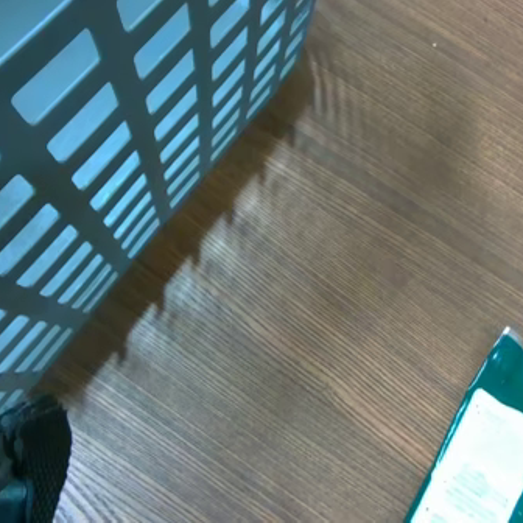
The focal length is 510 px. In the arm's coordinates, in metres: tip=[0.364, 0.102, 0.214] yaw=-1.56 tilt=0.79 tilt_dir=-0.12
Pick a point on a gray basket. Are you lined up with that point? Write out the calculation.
Gray basket: at (19, 148)
Going straight down, the gripper lands at: (283, 418)
Error right in the image ≈ -0.077 m
Error up in the image ≈ 0.065 m
Image right, in the arm's axes = (cos(yaw), sin(yaw)) = (cos(-1.56), sin(-1.56)) = (0.011, -1.000)
Image up, in the arm's axes = (-sin(yaw), cos(yaw)) = (1.000, 0.011)
Move = error right · image right + error up · image up = -0.077 · (0.011, -1.000) + 0.065 · (1.000, 0.011) = (0.064, 0.078) m
Goal = tip + move = (0.364, 0.102) + (0.064, 0.078) = (0.428, 0.180) m
Distance to move = √(0.064² + 0.078²) = 0.101 m
Lined up (within 0.02 m)? 0.101 ≥ 0.02, so no
